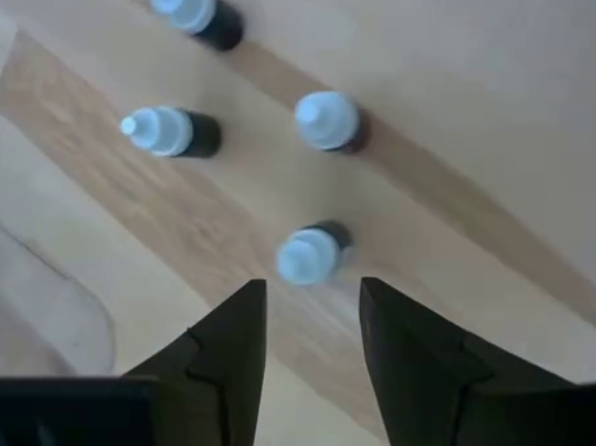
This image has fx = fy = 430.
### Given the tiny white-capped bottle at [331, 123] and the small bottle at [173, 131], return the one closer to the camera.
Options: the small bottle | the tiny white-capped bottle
the tiny white-capped bottle

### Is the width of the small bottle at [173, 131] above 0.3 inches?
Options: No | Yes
Yes

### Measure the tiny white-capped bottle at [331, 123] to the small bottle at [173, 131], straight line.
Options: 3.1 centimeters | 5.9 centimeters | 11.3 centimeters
5.9 centimeters

